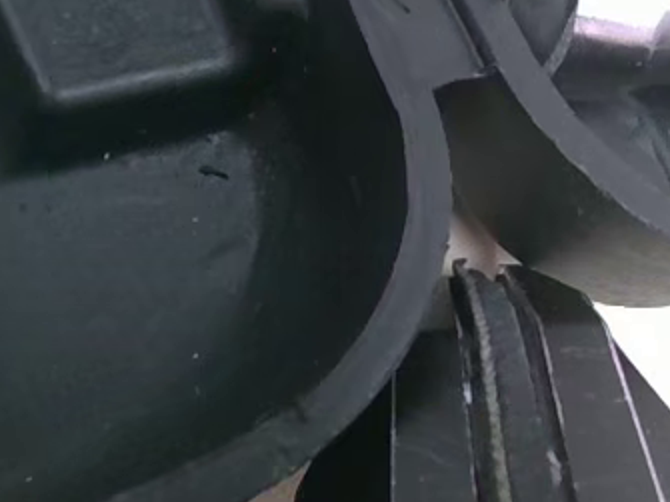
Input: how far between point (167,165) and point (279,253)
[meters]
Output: 0.017 m
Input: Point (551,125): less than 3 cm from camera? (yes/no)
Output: no
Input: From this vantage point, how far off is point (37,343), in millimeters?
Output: 87 mm
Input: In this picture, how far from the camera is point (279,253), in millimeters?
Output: 90 mm
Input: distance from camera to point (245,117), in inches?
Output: 3.7 in
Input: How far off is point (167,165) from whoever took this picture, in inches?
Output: 3.7 in
